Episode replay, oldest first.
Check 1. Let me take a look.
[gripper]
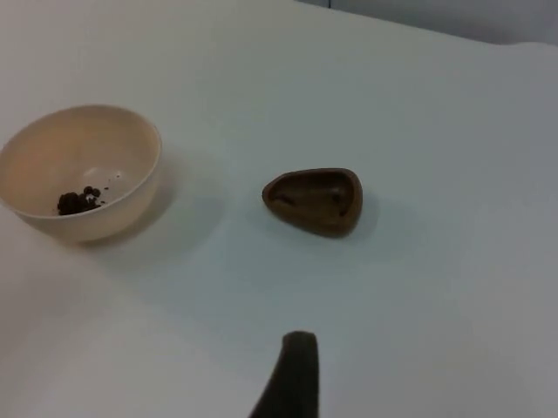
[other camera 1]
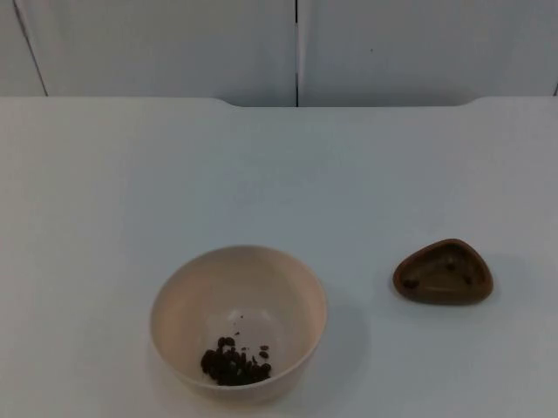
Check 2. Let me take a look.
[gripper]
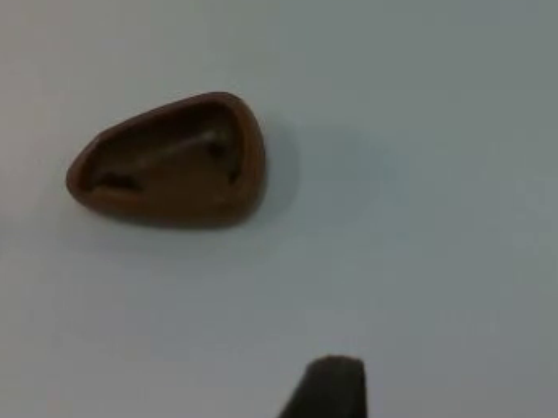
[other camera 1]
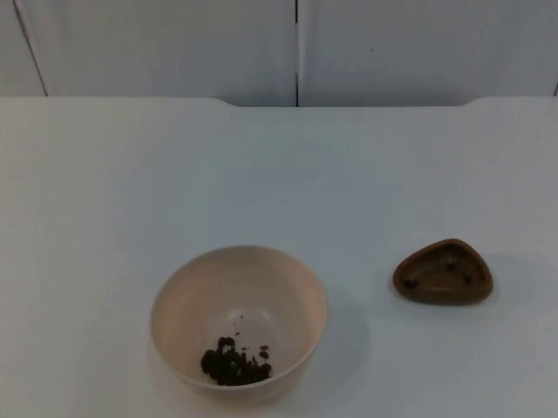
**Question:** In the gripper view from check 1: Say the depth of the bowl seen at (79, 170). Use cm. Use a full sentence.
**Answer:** The picture puts the bowl seen at (79, 170) at a depth of 54.4 cm.

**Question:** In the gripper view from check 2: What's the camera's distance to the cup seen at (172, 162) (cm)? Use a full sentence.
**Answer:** The cup seen at (172, 162) lies at roughly 50.0 cm from the camera.

